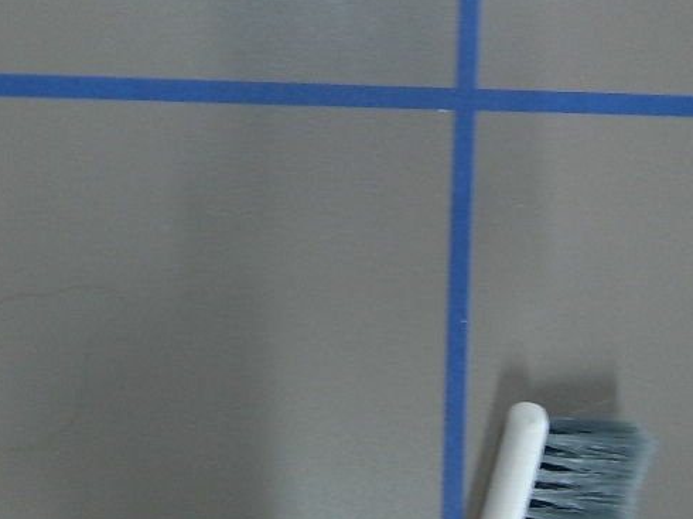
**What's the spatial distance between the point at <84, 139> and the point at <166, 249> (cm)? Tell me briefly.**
Straight-line distance, the point at <84, 139> to the point at <166, 249>: 6.0 centimetres.

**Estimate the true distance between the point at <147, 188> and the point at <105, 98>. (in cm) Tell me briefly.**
The distance from the point at <147, 188> to the point at <105, 98> is 4.4 centimetres.

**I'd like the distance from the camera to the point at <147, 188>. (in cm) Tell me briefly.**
The z-distance from the camera to the point at <147, 188> is 29.8 centimetres.

